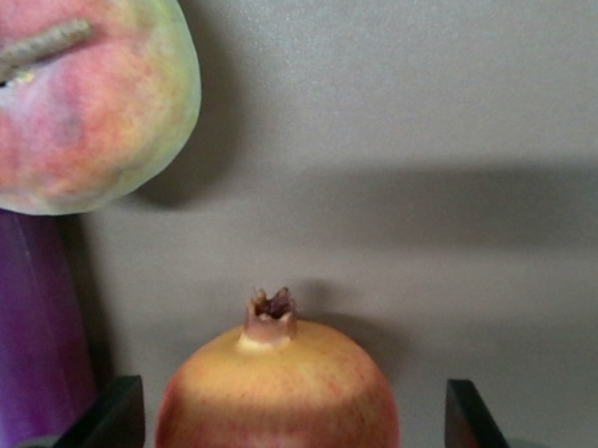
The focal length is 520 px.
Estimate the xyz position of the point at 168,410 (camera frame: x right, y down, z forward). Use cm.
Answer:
(-3.6, 5.2, 14.8)

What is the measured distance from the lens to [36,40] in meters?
0.12

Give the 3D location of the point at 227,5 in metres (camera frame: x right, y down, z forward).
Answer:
(-0.024, -0.073, 0.172)

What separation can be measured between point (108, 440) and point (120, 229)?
0.09 meters

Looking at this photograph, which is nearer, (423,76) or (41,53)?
(41,53)

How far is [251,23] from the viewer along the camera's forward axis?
0.17 meters

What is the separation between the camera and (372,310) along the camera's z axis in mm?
187

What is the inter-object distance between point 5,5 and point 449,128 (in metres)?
0.13

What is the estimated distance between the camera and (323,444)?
132mm

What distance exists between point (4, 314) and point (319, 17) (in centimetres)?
14.5

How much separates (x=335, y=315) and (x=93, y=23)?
0.404ft

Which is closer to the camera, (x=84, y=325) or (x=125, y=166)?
(x=125, y=166)

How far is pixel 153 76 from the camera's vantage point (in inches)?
5.11

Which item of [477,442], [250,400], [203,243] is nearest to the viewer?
[477,442]

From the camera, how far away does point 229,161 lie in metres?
0.18

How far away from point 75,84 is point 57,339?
0.347 feet

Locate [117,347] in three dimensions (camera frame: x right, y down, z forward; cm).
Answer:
(-7.2, 4.9, 21.2)

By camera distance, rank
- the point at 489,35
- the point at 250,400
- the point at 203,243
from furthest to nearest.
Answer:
the point at 203,243 > the point at 489,35 > the point at 250,400

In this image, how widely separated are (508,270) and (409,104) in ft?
0.22

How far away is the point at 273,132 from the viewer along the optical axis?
0.587 feet

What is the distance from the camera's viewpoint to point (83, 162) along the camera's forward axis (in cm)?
13.0

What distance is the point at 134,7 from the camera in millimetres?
127

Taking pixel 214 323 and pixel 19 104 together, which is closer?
pixel 19 104
